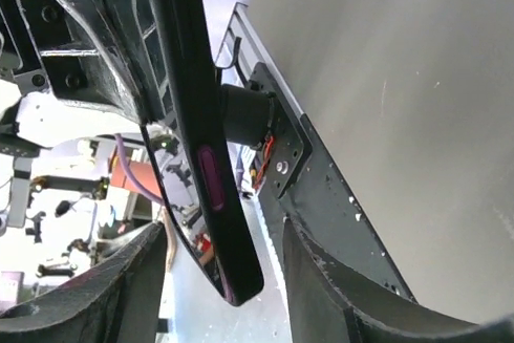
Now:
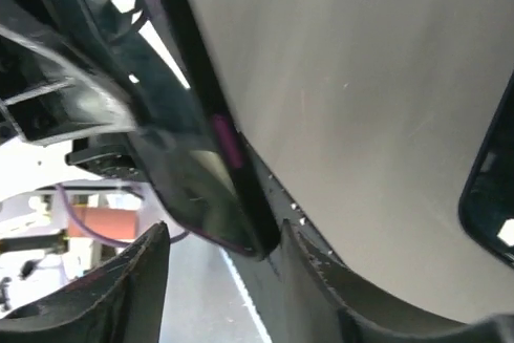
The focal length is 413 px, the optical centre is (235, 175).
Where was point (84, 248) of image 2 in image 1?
[121, 197]
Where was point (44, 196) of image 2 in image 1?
[92, 143]
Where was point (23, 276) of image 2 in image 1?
[57, 214]
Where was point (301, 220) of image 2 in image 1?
[357, 216]
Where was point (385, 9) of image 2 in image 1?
[504, 7]
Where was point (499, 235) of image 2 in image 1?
out of view
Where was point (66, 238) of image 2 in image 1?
[105, 186]
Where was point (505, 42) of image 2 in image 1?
out of view
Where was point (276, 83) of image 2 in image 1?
[356, 69]
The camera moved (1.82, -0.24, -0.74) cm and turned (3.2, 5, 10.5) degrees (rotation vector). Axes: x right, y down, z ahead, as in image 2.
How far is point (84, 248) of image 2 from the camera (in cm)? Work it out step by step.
Match in image 1: (121, 197)
Lens distortion: small
Corrected for the turn = (121, 197) rotated by (-3.2, -5, -10.5) degrees = (89, 246)
Disparity in x = 89 − 84 = 5 px, too small to triangulate
Estimated depth ≈ 131.7 cm
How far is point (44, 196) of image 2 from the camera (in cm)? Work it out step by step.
Match in image 1: (92, 143)
Lens distortion: small
Corrected for the turn = (92, 143) rotated by (-3.2, -5, -10.5) degrees = (49, 196)
Disparity in x = 49 − 44 = 5 px, too small to triangulate
Estimated depth ≈ 125.0 cm
